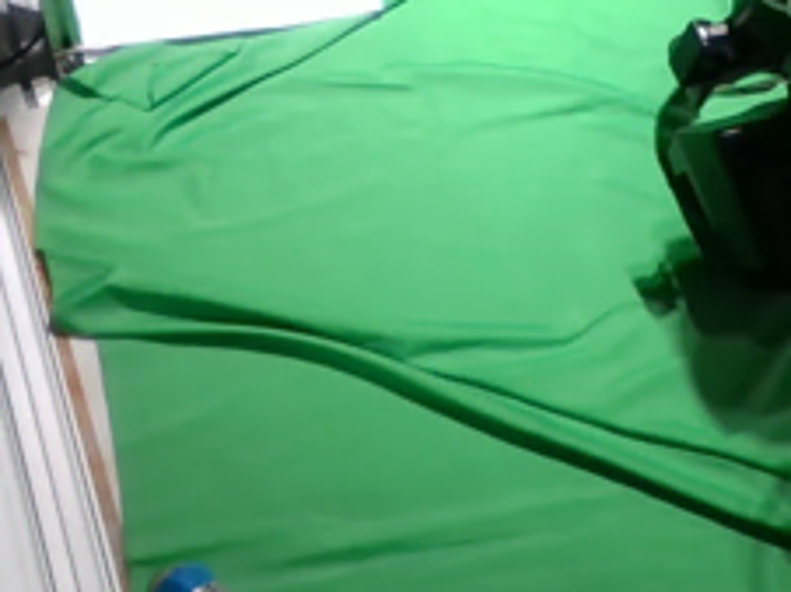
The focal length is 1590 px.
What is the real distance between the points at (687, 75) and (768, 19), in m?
0.088
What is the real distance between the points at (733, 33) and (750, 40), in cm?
1.9
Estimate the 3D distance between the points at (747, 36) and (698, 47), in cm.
4.0
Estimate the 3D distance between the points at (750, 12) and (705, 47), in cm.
4.5
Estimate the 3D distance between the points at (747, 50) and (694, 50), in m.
0.044
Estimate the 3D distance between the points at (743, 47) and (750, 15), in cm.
4.7
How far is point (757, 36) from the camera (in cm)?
125.0
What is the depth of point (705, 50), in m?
1.238
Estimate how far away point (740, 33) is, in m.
1.238
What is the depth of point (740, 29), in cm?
123.5
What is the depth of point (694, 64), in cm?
125.3
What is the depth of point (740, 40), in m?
1.246
